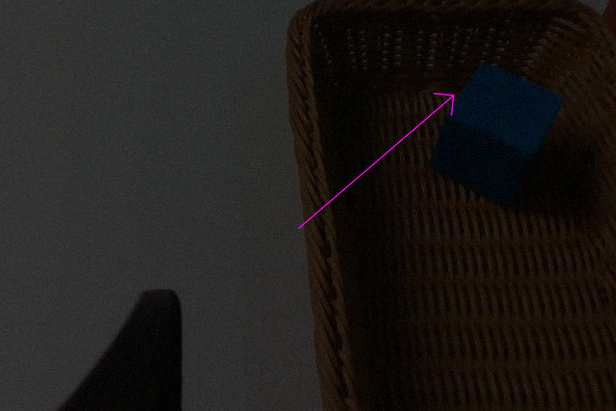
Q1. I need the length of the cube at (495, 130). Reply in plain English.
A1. 7.2 cm.

